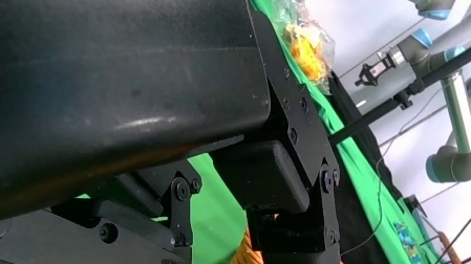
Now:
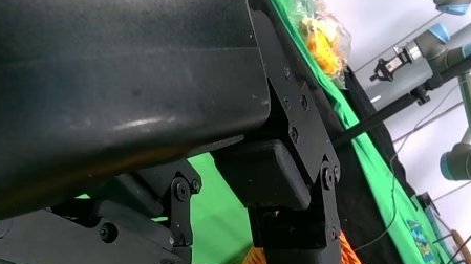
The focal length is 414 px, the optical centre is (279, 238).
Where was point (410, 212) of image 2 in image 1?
[397, 214]
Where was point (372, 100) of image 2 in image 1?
[358, 104]
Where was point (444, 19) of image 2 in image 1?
[426, 24]
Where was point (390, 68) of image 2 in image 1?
[375, 73]
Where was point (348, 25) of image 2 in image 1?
[331, 32]
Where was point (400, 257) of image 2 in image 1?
[387, 259]
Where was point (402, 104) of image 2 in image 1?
[386, 108]
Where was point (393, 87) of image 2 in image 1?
[378, 92]
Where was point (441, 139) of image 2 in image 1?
[426, 142]
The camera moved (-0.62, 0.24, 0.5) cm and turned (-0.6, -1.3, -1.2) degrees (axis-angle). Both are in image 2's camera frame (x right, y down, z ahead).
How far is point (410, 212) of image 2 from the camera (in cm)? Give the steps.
In image 1: (397, 214)
Lens distortion: small
With the camera's turn undone = (397, 214) rotated by (0.6, 1.3, 1.2) degrees = (408, 212)
Parallax in x = 408 − 410 = -2 px, too small to triangulate
Depth ≈ 119.0 cm
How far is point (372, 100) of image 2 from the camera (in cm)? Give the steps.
In image 1: (358, 104)
Lens distortion: small
With the camera's turn undone = (358, 104) rotated by (0.6, 1.3, 1.2) degrees = (371, 100)
Parallax in x = 371 − 372 = -1 px, too small to triangulate
Depth ≈ 158.8 cm
